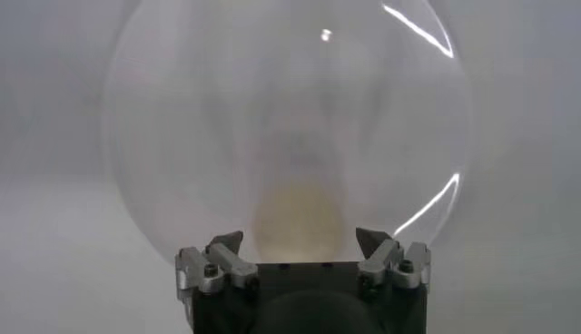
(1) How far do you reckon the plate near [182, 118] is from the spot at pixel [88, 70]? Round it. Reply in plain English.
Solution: Roughly 0.09 m in a straight line.
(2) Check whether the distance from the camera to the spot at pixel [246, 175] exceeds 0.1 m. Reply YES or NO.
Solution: YES
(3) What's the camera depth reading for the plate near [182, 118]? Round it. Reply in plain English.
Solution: That's 0.27 m.
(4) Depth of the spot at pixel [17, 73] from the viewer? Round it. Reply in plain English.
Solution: The spot at pixel [17, 73] sits about 0.26 m away.
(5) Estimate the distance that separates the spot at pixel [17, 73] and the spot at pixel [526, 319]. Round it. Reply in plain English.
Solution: About 0.54 m.
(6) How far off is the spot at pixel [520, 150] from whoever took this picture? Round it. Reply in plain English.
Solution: 0.30 m.
